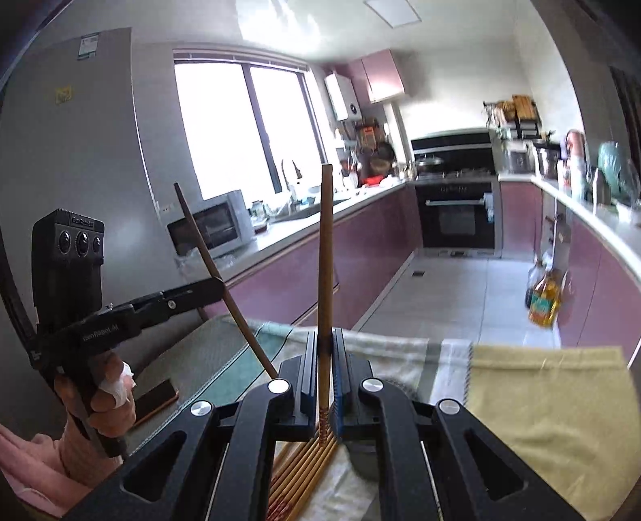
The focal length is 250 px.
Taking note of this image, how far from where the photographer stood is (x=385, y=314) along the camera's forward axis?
1.711 metres

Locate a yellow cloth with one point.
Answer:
(543, 406)

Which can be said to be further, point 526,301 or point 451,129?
point 451,129

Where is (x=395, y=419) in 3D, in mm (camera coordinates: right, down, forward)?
(21, 44, 58)

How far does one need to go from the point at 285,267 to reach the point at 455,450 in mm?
1017

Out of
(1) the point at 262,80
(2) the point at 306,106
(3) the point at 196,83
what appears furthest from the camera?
(2) the point at 306,106

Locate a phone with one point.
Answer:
(157, 402)

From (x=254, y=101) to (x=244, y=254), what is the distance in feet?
4.804

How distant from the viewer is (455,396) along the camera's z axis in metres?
0.263

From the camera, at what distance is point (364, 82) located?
2189 mm

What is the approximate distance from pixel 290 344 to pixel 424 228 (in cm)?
218.6

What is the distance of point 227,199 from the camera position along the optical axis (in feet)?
3.177

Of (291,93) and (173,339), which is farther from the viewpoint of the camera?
(291,93)

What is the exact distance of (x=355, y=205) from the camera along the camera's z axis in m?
1.486

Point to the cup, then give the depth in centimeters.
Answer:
(365, 459), 16.8 centimeters

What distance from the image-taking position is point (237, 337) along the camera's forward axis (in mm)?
536

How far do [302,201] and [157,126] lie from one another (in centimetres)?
115.2

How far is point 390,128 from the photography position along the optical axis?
2.482m

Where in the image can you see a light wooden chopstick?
(325,256)

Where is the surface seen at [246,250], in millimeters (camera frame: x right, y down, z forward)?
(-302, -43, 982)

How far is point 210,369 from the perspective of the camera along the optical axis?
17.65 inches

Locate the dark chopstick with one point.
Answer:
[215, 273]
